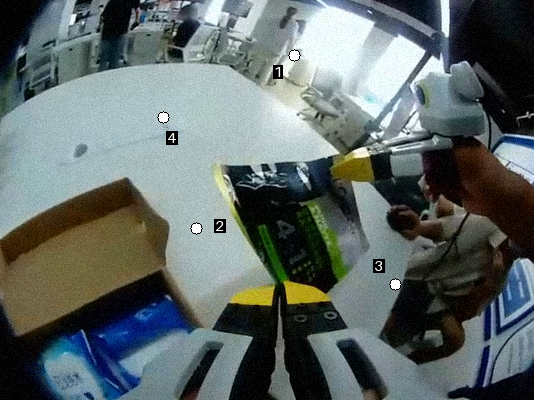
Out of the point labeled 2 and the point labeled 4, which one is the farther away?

the point labeled 4

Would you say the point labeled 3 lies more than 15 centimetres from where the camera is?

yes

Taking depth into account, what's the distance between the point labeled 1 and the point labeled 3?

447.7 centimetres

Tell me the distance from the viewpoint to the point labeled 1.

330.2 centimetres

